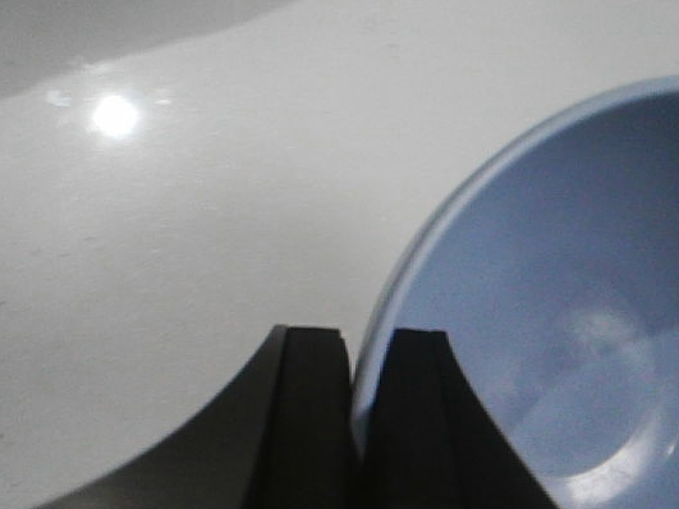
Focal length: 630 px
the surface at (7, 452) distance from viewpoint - 289 mm.
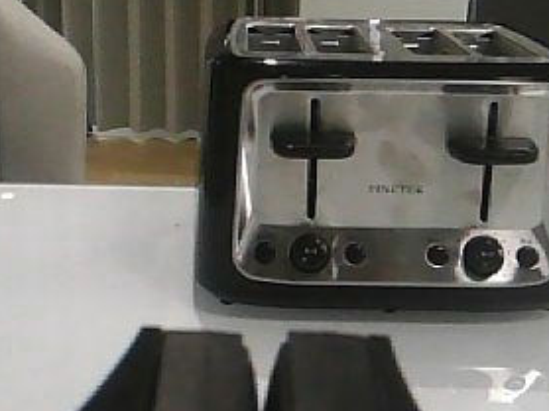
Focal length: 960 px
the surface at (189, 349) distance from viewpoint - 111 mm.
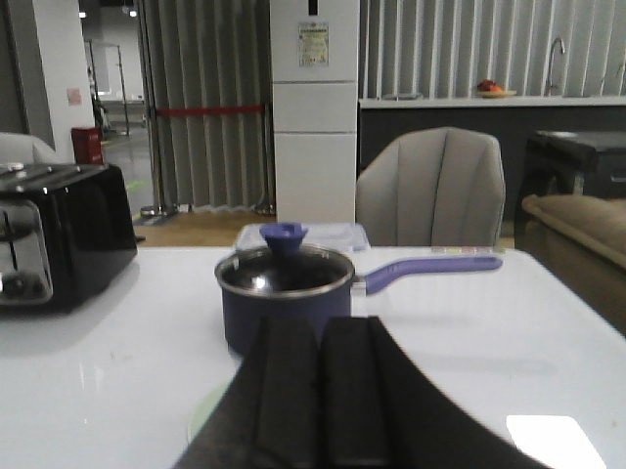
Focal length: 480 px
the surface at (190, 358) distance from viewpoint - 566 mm.
